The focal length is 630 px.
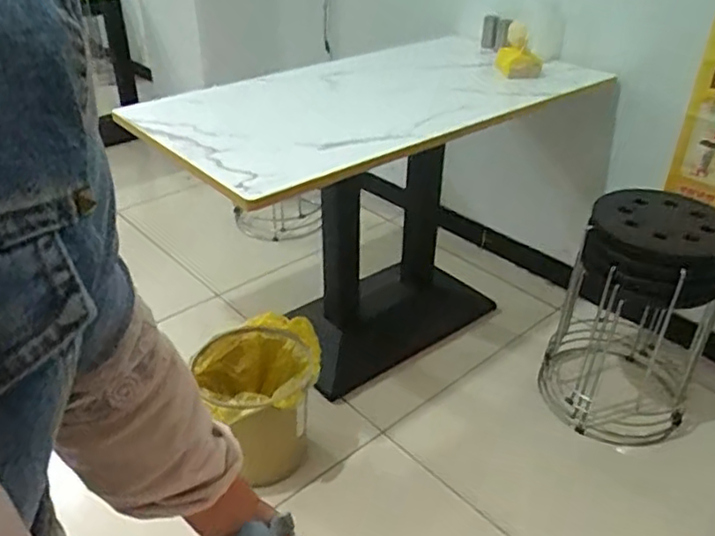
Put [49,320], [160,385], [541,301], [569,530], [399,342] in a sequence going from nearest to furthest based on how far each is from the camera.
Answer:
[49,320] → [160,385] → [569,530] → [399,342] → [541,301]

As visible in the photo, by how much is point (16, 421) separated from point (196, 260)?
1.903 metres

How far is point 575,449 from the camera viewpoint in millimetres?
1513

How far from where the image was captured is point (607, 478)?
146.3 centimetres

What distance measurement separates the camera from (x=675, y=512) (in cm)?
139.1

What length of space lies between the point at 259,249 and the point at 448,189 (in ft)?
2.196

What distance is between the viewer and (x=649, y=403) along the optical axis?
1.553m

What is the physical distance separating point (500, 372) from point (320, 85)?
861mm

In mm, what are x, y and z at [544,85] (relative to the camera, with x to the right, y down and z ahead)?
(421, -412, 1409)

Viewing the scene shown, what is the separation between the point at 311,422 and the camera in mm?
1533

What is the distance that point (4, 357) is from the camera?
189mm

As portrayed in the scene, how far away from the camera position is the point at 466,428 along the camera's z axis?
61.07 inches

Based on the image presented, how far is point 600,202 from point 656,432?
0.573m

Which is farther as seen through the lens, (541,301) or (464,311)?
(541,301)

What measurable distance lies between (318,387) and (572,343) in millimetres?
721

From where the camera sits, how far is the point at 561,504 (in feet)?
4.602

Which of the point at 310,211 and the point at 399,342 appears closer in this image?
the point at 399,342

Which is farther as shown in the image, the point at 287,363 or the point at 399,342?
the point at 399,342

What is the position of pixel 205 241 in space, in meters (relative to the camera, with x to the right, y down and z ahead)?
(-0.515, -0.088, 2.125)

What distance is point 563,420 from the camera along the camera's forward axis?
1542 mm

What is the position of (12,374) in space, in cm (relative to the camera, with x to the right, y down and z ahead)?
(-10.6, 3.3, 19.2)

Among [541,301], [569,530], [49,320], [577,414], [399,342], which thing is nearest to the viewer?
[49,320]

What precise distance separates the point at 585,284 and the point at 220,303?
1105 millimetres
